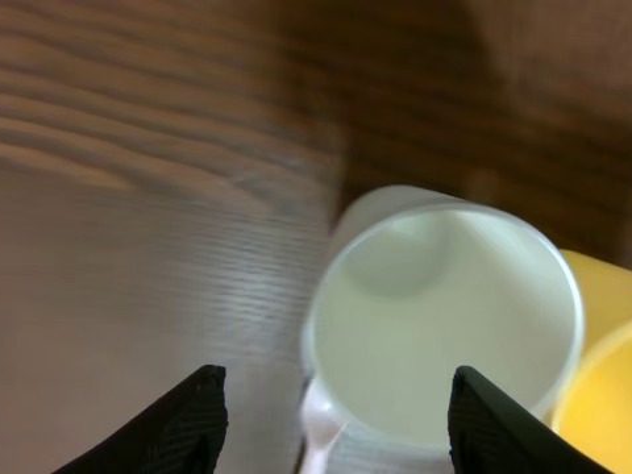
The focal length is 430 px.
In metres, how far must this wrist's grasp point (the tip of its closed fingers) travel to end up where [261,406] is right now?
0.138

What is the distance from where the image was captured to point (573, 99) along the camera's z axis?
17.6 cm

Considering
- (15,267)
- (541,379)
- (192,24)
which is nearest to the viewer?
(541,379)

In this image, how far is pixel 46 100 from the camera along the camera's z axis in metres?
0.175

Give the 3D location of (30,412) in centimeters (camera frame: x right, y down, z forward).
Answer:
(-14.4, 8.9, 21.9)

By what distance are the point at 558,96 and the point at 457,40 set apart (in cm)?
5.0

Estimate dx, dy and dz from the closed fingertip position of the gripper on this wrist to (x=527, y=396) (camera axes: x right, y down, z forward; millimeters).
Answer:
(61, 14, 31)

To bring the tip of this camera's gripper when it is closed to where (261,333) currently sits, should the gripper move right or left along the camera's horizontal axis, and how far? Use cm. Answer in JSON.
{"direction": "left", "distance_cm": 2.9}

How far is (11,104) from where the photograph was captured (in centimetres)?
17.5

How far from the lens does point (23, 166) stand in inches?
7.19

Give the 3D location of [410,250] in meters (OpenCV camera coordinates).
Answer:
(0.043, 0.006, 0.195)

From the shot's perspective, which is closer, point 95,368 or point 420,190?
point 420,190

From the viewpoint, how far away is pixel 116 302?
202mm

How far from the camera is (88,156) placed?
18.2cm

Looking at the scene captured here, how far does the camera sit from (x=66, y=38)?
0.168 metres

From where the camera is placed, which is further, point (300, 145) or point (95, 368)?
point (95, 368)

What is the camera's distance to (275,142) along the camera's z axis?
0.592 feet

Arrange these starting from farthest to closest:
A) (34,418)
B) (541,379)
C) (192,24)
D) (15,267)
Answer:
(34,418) → (15,267) → (192,24) → (541,379)

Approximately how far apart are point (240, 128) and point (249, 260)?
0.058 m

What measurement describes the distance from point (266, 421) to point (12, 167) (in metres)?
0.166

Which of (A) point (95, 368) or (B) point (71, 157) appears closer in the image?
(B) point (71, 157)

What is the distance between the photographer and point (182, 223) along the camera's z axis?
191 millimetres

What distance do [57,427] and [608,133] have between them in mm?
300

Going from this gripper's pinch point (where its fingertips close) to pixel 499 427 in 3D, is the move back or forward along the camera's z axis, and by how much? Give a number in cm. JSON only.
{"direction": "back", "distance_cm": 2.9}

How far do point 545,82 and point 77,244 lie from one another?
214 mm

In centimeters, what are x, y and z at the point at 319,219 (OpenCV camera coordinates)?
(0.2, -0.8, 19.0)

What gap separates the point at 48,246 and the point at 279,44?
134mm
